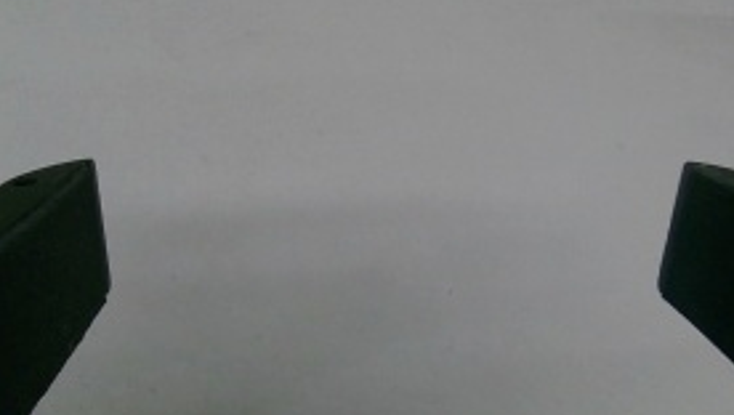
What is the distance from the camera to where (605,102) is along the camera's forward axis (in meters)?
0.213

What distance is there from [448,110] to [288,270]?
8.1 centimetres

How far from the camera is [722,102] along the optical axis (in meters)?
0.231

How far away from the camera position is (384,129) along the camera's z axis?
17.9 centimetres

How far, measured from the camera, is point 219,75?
174 millimetres

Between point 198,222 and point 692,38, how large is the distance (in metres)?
0.227

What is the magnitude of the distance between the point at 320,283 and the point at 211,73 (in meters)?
0.076

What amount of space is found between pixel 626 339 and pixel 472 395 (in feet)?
0.164

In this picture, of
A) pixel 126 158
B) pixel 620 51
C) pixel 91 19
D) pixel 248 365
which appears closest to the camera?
pixel 248 365

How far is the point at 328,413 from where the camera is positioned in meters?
0.129

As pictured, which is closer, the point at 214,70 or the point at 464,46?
the point at 214,70

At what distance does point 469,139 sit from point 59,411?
134mm

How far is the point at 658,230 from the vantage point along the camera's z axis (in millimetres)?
185

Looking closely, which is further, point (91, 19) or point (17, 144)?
point (91, 19)

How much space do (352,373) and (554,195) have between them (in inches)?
3.46

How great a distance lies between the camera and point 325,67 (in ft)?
0.616

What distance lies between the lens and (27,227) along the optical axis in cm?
6.8

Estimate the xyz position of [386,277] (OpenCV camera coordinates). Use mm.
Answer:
(5, 18, 151)

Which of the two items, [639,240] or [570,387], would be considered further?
[639,240]

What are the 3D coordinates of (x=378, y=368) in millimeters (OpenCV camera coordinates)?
(3, 38, 138)

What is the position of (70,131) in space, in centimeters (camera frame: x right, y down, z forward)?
(-8.0, -2.0, 15.1)

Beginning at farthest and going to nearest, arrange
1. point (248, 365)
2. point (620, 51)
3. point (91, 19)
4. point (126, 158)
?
point (620, 51)
point (91, 19)
point (126, 158)
point (248, 365)

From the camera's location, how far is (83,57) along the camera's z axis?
165 millimetres
